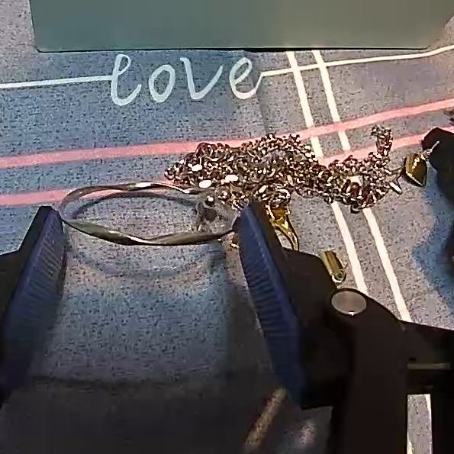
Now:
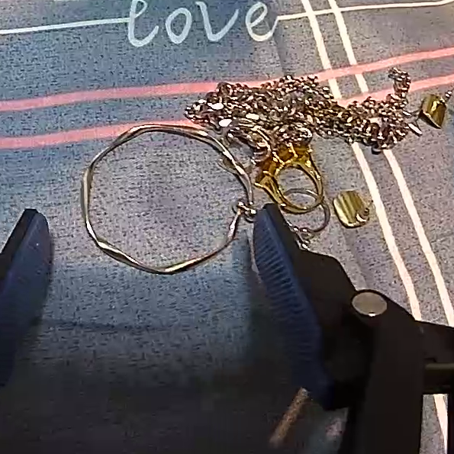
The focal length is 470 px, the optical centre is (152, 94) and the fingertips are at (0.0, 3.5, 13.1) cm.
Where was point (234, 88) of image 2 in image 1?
[215, 148]
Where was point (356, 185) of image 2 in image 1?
[334, 245]
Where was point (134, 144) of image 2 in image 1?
[114, 205]
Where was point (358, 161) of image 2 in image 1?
[336, 220]
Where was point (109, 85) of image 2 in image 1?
[91, 144]
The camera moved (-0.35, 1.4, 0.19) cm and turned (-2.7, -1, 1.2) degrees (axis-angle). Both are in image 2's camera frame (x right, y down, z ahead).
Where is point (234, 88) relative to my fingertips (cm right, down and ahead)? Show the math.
Same point in image 1: (215, 148)
Lens distortion: small
Corrected for the turn = (215, 148) rotated by (2.7, 1, -1.2) degrees = (224, 124)
Disparity in y = 124 − 88 = 36 px
Pixels from centre = 124 − 94 = 30 px
Depth = (focal length × move down − pixels from centre × move ahead) / disparity = (470 × 1.4 − 30 × 0.19) / 36 = (658 − 5.7) / 36 = 652.3 / 36 = 18.1 cm
Right of the camera = (x − centre x) × depth / focal length = (234 − 152) × 18.1 / 470 = 3.2 cm
Down from the camera = (y − centre y) × depth / focal length = (88 − 94) × 18.1 / 470 = -0.2 cm
From the fingertips = (right, down, depth) − fingertips = (3.2, -0.2, 18.1) − (0.0, 3.5, 13.1) = (3.2, -3.7, 5.0) cm
Between the fingers? no
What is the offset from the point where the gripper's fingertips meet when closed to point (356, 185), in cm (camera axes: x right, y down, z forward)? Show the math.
Same point in image 1: (334, 245)
Lens distortion: too large to triangulate
Estimated depth ≈ 15.9 cm
Right of the camera ≈ 7.5 cm
Down from the camera ≈ 3.4 cm
From the fingertips = (right, down, depth) − fingertips = (7.5, 3.4, 15.9) − (0.0, 3.5, 13.1) = (7.5, -0.1, 2.8) cm
Between the fingers? no
